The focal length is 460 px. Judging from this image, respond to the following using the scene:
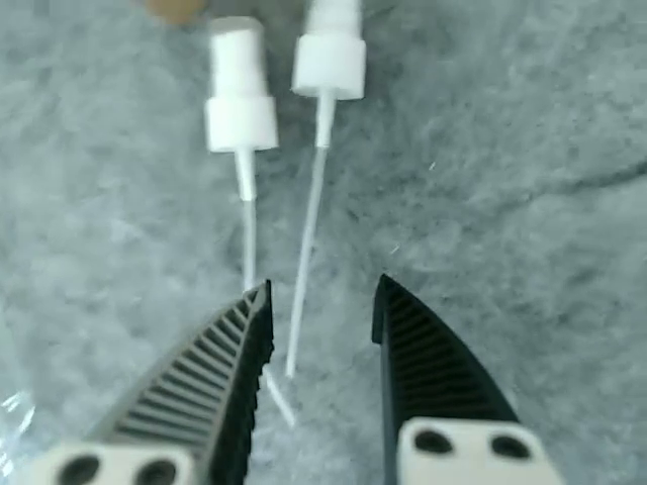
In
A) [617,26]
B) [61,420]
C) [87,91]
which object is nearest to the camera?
[617,26]

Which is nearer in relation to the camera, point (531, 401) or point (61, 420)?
point (531, 401)

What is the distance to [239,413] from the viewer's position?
9.3 cm

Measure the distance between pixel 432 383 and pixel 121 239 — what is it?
0.465 feet

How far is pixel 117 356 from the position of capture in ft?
0.631

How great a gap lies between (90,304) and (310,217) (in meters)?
0.100

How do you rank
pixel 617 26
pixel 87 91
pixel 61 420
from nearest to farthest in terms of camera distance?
pixel 617 26 < pixel 87 91 < pixel 61 420

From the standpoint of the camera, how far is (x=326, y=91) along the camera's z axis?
0.152 meters

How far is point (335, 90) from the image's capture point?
0.151m

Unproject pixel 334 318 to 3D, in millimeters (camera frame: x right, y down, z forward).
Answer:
(5, 29, 178)

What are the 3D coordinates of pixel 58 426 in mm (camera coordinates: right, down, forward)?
(-116, 80, 201)

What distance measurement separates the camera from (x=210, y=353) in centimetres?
10.0

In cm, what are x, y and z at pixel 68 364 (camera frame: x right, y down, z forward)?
(-10.8, 5.1, 19.5)

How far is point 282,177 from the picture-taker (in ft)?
0.564

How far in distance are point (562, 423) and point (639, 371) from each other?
3.5 centimetres

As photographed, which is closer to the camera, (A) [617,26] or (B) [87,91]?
(A) [617,26]

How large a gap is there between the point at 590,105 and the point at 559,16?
3.3 cm

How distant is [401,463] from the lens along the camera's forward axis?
2.81 inches

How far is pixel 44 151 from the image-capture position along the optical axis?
18.4 centimetres

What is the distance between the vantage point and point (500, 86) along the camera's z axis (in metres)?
0.164

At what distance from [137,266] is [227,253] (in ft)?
0.127

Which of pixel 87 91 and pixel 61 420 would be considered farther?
pixel 61 420

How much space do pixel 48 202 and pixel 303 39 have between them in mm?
123
